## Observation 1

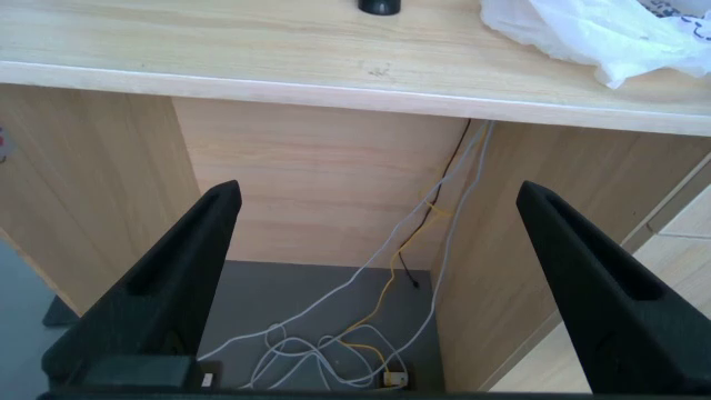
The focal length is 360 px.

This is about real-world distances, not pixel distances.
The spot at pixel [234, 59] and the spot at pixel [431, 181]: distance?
76.4 centimeters

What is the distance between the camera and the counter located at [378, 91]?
29.3 centimeters

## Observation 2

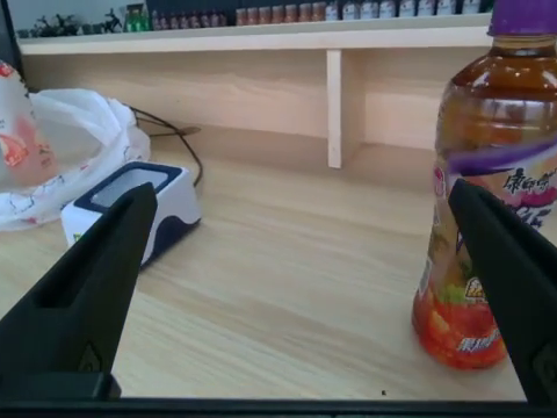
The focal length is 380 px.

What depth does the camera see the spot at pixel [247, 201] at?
48.0 centimeters

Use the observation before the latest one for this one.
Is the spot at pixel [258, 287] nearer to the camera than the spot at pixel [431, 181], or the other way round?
the spot at pixel [431, 181]

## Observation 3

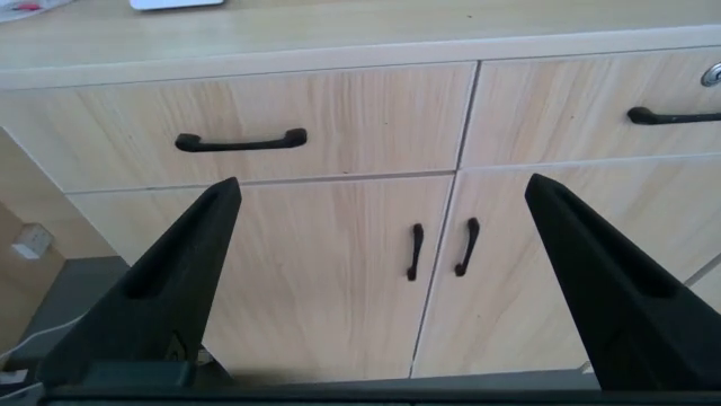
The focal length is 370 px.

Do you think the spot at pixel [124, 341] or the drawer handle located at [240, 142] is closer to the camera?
the spot at pixel [124, 341]

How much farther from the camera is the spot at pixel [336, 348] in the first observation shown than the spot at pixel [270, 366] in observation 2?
83.5 centimeters

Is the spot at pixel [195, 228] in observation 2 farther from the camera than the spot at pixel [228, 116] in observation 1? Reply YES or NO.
NO

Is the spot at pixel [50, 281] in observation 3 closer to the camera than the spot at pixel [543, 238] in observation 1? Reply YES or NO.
NO

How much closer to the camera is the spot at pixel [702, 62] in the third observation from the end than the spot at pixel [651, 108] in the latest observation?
9.6 centimeters

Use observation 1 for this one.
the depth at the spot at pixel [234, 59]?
31.3 centimeters

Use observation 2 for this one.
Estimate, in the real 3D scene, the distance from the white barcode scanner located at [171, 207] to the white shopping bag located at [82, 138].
35.2 centimeters

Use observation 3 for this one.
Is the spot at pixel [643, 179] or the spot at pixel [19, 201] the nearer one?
the spot at pixel [643, 179]

